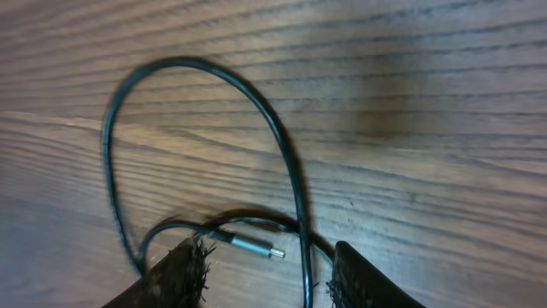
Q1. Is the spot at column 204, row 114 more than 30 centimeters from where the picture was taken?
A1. no

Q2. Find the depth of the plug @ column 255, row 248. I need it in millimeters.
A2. about 160 millimeters

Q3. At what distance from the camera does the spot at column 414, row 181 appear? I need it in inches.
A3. about 4.8 inches

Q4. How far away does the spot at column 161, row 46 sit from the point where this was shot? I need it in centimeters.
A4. about 14.2 centimeters

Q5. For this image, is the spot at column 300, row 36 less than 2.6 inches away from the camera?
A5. no

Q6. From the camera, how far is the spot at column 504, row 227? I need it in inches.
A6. about 4.6 inches

